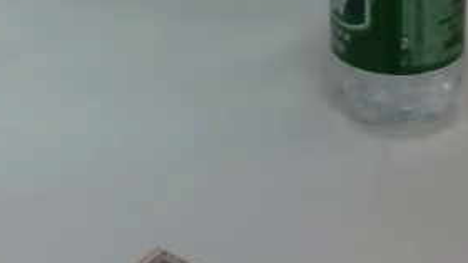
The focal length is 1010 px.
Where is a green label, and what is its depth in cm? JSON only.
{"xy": [396, 15], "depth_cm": 44.6}
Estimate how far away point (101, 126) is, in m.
0.52
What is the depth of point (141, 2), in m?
0.64
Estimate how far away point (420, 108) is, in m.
0.47
